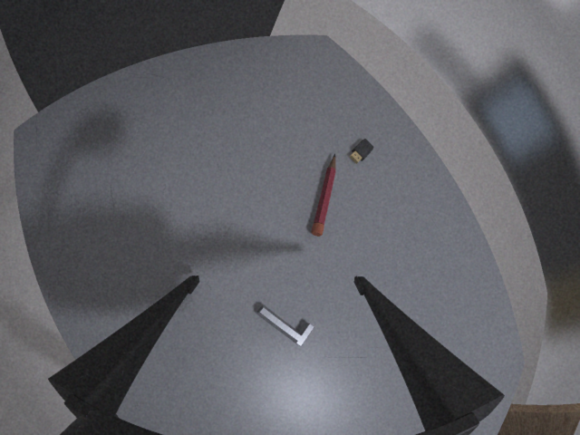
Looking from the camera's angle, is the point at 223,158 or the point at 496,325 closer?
the point at 223,158

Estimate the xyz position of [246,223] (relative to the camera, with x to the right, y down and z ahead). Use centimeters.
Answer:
(-3.6, 0.5, 19.5)

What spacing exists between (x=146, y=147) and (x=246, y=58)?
19.3 cm

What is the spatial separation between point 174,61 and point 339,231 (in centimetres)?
28.9

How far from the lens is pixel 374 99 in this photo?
13.50 inches

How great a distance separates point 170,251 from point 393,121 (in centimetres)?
36.6

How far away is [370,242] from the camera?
236mm

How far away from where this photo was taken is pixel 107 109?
0.580ft

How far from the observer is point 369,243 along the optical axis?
235mm

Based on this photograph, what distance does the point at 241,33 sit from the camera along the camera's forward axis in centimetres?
44.0

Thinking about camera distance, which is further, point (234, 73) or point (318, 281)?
point (234, 73)

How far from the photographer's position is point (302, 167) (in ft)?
0.773

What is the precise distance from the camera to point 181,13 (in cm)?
29.3

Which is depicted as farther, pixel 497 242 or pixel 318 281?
pixel 497 242

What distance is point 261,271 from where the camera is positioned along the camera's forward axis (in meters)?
0.186

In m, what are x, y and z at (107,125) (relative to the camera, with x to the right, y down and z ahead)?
(-0.184, -0.092, 0.172)

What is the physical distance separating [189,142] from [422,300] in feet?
1.011
